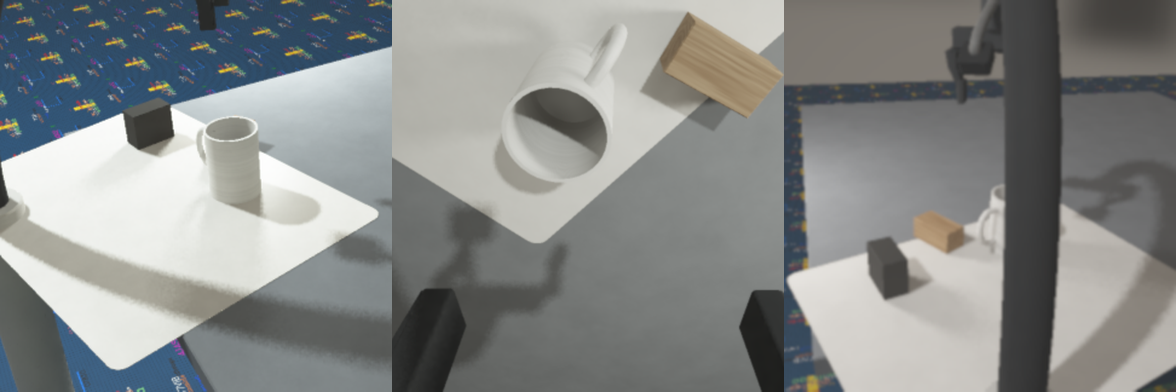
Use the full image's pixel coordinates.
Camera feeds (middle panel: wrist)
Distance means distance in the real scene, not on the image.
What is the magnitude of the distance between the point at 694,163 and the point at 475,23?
9.27 inches

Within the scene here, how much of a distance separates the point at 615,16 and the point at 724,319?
0.43 meters

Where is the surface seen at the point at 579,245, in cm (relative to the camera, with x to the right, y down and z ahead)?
(-1.1, 6.1, 44.4)

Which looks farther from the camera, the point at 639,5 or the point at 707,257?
the point at 707,257

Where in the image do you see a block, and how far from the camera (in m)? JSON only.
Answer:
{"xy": [718, 65], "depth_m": 0.267}

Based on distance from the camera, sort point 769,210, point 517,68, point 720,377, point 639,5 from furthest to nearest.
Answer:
1. point 720,377
2. point 769,210
3. point 517,68
4. point 639,5

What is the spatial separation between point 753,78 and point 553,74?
0.15 metres

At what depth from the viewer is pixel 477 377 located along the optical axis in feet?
2.19

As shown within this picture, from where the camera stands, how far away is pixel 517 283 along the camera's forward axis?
496 millimetres

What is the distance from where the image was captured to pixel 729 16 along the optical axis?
0.919ft

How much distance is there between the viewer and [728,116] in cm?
33.0

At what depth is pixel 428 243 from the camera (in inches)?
18.14

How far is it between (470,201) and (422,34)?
0.18 meters

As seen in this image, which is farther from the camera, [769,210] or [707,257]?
[707,257]

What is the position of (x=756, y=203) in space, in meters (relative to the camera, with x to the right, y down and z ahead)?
(0.183, 0.008, 0.386)

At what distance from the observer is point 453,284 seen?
0.51 metres

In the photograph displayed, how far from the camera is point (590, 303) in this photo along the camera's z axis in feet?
1.68

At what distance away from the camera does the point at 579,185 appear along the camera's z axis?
388mm
